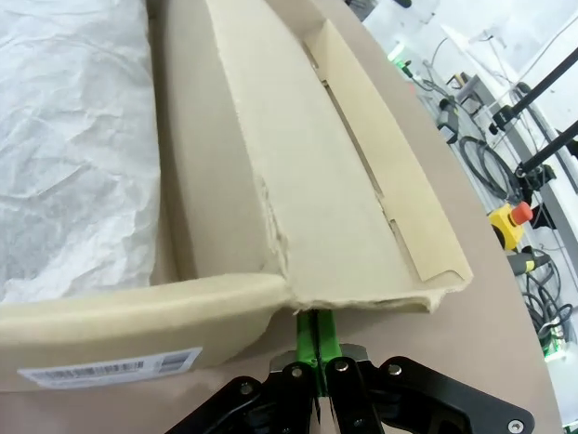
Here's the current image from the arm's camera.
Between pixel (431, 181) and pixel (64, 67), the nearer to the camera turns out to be pixel (64, 67).
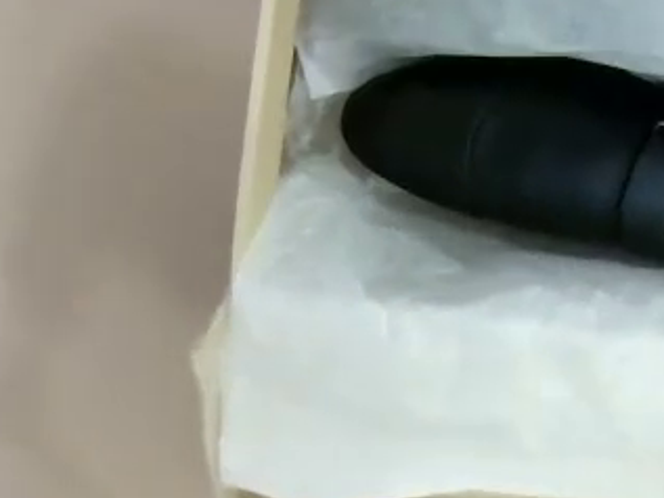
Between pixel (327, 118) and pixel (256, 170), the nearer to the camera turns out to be pixel (256, 170).
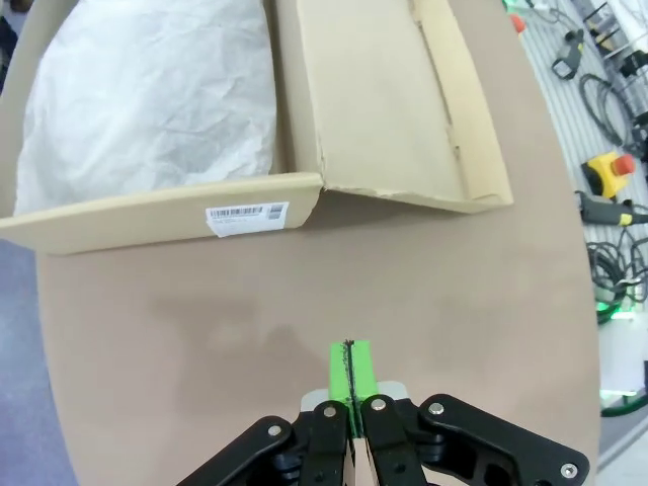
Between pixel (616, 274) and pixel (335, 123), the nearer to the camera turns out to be pixel (335, 123).
